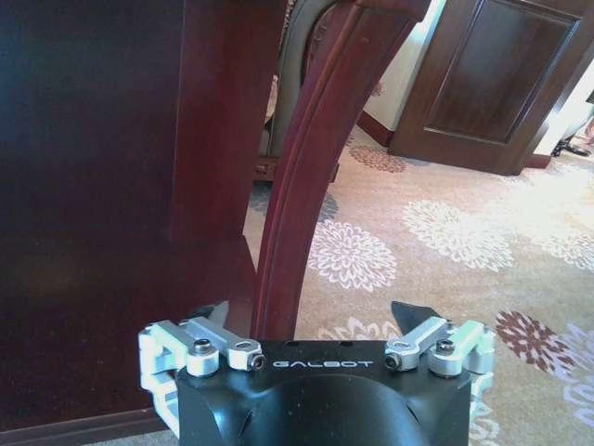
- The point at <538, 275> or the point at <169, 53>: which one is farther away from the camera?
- the point at <538, 275>
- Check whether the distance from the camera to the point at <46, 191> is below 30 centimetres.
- no
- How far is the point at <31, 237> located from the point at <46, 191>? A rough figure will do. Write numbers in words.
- fourteen centimetres
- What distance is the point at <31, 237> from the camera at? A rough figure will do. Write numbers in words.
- seventy-six centimetres
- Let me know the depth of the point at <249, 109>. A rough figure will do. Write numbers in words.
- seventy-six centimetres
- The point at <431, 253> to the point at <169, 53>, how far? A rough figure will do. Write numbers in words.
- one hundred centimetres
